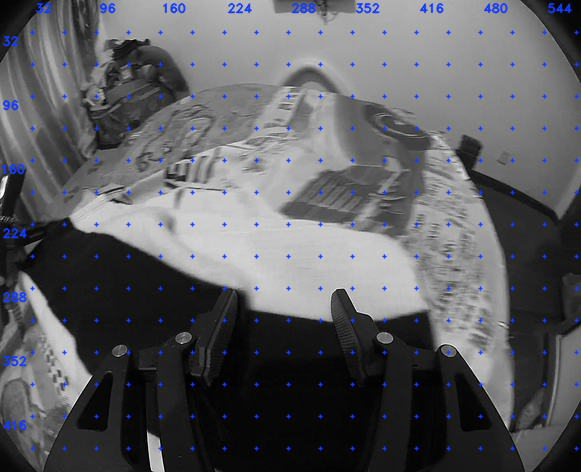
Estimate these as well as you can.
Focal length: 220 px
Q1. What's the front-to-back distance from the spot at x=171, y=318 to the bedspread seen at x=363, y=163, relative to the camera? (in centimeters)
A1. 20.1 cm.

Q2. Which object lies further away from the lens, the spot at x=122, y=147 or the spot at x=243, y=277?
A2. The spot at x=122, y=147.

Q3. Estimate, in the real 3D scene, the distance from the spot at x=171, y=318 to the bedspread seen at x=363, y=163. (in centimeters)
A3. 32.9 cm.

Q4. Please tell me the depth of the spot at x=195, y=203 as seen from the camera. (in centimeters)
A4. 24.6 cm.

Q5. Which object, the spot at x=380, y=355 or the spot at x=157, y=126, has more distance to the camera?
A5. The spot at x=157, y=126.

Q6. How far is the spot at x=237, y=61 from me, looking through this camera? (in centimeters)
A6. 100.8 cm.

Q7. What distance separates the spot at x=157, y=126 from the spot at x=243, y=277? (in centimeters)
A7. 60.8 cm.

